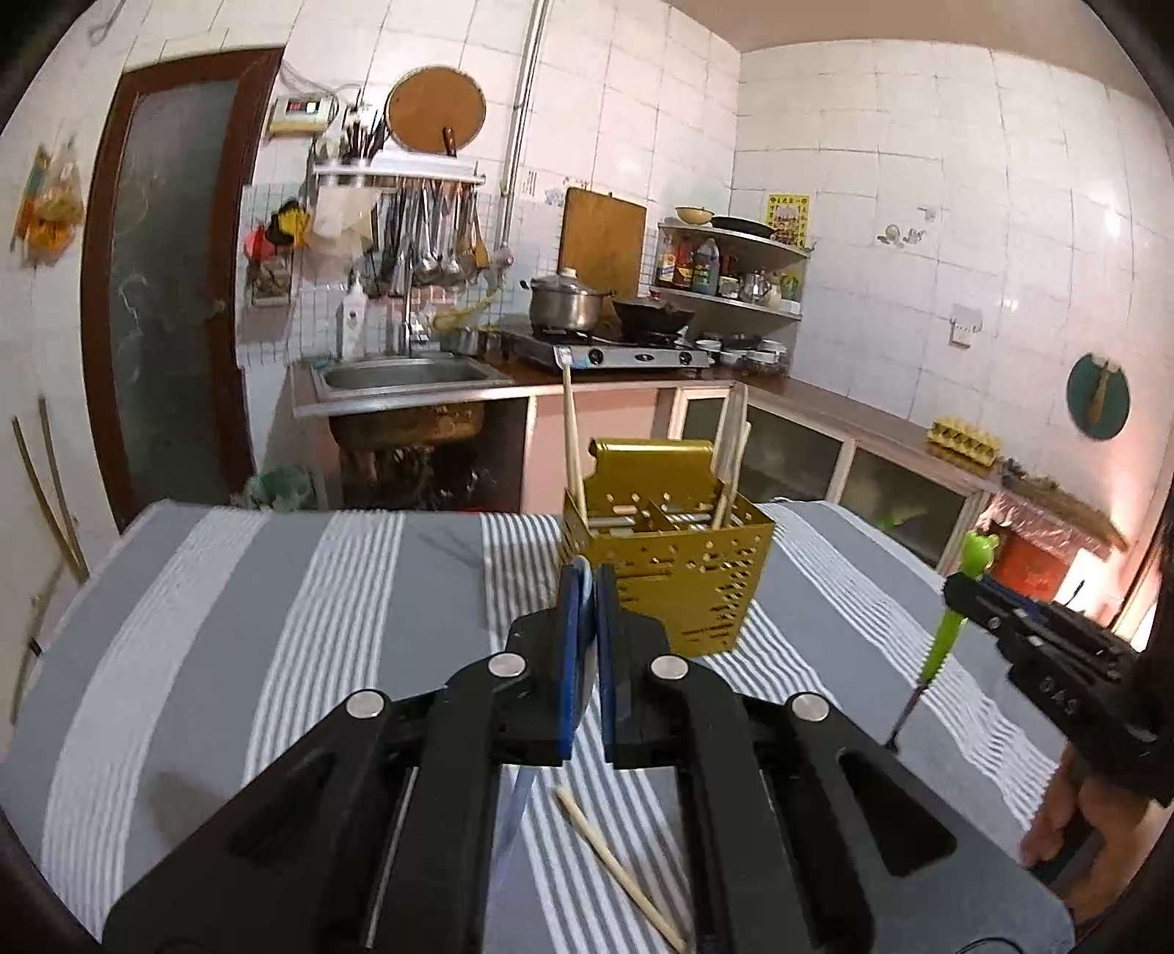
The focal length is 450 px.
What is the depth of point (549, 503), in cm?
142.2
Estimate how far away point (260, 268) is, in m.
0.94
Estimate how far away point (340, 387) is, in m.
1.03
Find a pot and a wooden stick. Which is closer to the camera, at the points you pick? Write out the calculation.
Pot: at (564, 303), depth ≈ 135.2 cm
Wooden stick: at (580, 823), depth ≈ 20.6 cm
Comparison: 20.6 < 135.2
Answer: wooden stick
